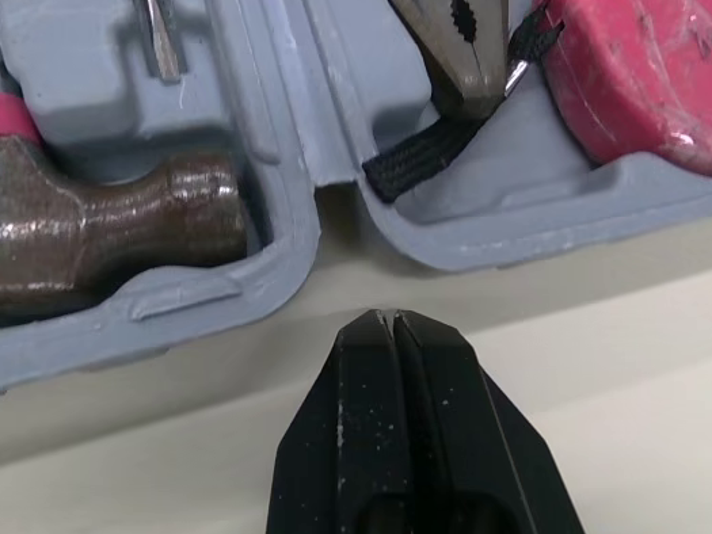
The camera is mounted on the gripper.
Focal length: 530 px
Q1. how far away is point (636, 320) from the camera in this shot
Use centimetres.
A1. Approximately 10.7 cm.

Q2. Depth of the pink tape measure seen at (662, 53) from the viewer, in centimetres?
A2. The depth is 10.4 cm.

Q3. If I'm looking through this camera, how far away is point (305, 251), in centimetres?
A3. It's 8.0 cm away.

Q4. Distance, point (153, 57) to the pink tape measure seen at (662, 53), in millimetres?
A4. Roughly 95 mm.

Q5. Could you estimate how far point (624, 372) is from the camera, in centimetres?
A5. It's 10.5 cm away.

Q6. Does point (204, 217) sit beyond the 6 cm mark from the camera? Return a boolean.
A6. true

